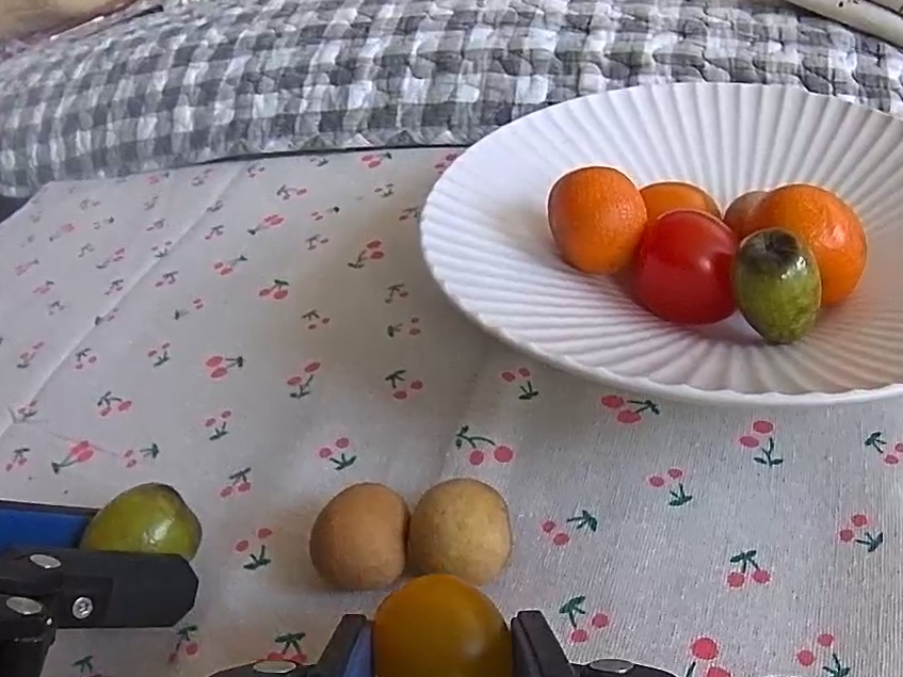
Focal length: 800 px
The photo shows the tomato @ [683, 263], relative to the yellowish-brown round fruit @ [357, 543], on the right.
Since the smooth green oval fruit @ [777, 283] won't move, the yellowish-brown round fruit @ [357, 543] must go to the right in the image to meet it.
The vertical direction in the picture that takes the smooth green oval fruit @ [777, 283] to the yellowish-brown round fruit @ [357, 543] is down.
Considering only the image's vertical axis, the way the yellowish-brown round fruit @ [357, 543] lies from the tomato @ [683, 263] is down.
